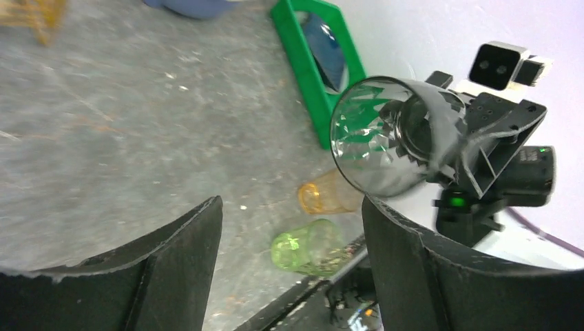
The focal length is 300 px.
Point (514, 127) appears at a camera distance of twenty-five centimetres.
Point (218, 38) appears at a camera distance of fifty-three centimetres.
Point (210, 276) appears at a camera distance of thirteen centimetres.
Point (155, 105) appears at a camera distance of forty-one centimetres.
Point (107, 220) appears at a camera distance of thirty-three centimetres.
